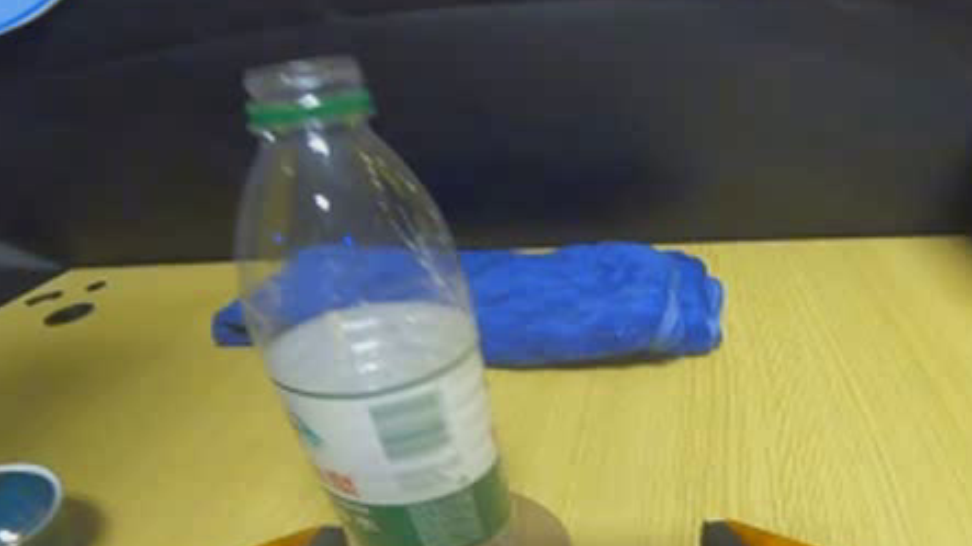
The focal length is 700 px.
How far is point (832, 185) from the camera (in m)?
0.552
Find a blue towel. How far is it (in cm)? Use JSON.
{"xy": [659, 312], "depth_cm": 39.9}
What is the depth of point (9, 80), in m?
0.526
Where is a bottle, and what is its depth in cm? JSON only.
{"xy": [347, 264], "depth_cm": 17.4}
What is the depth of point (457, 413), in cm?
20.2
